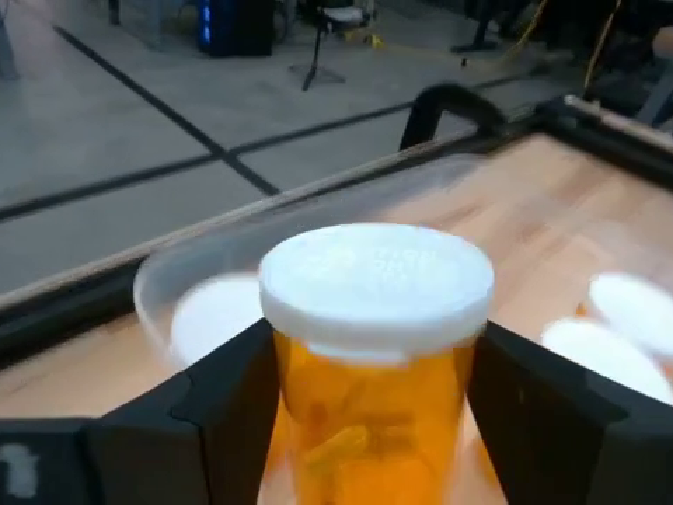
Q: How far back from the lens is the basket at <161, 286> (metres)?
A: 0.23m
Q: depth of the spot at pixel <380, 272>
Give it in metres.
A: 0.09m
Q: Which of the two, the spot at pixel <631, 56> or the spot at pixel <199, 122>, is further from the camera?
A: the spot at pixel <631, 56>
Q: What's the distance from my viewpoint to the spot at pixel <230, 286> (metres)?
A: 0.16m
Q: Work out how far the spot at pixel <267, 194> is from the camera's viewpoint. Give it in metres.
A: 1.70m
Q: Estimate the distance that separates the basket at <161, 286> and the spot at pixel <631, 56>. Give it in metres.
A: 3.41m
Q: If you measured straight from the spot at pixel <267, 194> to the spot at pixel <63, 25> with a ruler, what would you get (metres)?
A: 2.26m
